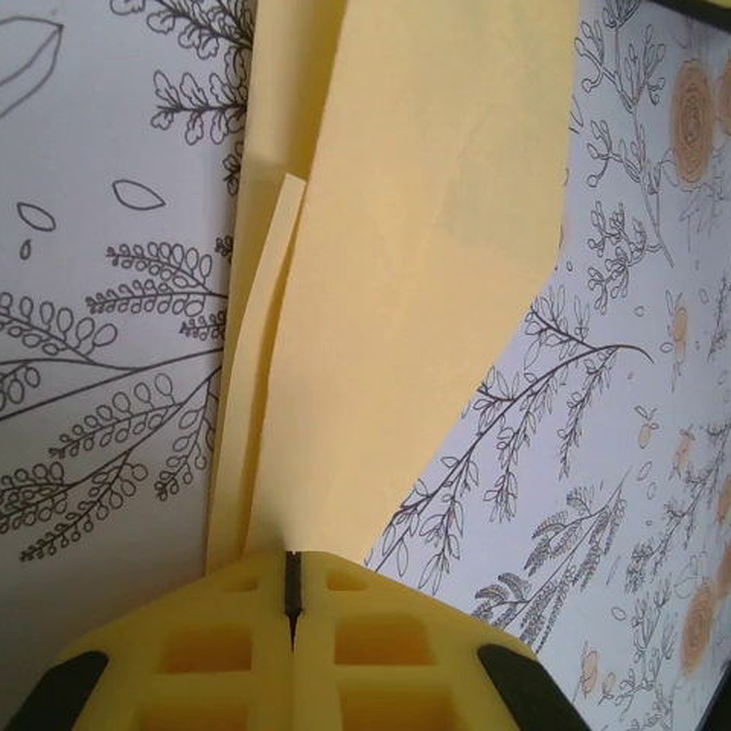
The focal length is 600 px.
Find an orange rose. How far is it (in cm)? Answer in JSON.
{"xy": [692, 114], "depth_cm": 19.0}
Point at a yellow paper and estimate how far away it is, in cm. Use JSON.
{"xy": [235, 463], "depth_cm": 8.8}
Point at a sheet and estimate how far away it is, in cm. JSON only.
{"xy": [584, 513], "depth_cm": 16.7}
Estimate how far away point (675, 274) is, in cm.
19.4
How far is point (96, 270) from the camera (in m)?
0.073
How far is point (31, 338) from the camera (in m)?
0.069
